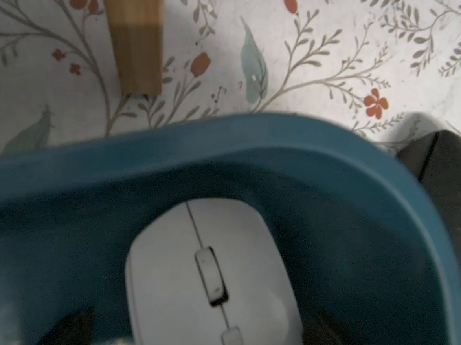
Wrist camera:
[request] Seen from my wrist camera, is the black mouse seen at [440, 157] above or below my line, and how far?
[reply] Up 41 millimetres
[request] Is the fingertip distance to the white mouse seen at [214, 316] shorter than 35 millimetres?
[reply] Yes
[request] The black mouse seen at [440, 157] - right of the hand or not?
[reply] Yes
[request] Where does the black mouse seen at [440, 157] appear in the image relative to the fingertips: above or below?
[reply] Above
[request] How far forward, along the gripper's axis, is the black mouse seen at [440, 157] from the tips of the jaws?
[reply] 48 millimetres
